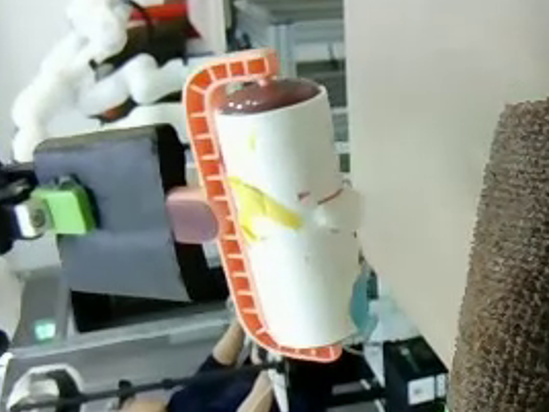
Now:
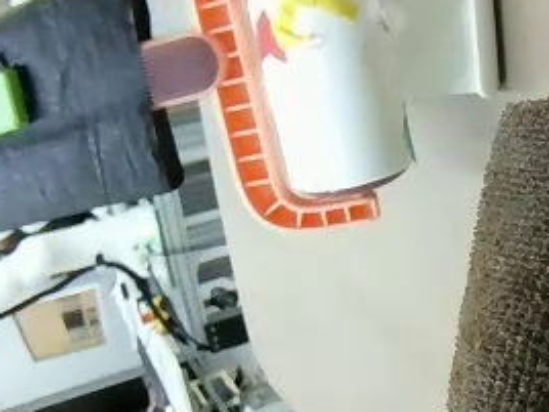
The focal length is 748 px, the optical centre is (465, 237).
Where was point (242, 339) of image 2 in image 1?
hidden
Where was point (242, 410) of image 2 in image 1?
hidden
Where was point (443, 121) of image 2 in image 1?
out of view
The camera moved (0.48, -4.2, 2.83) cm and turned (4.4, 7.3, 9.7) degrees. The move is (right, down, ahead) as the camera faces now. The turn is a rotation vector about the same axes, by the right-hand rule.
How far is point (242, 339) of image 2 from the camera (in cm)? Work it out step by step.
In image 1: hidden, so can't triangulate
Estimated depth ≈ 208.0 cm
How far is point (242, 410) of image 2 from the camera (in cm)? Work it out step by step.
In image 1: hidden, so can't triangulate
Estimated depth ≈ 212.9 cm
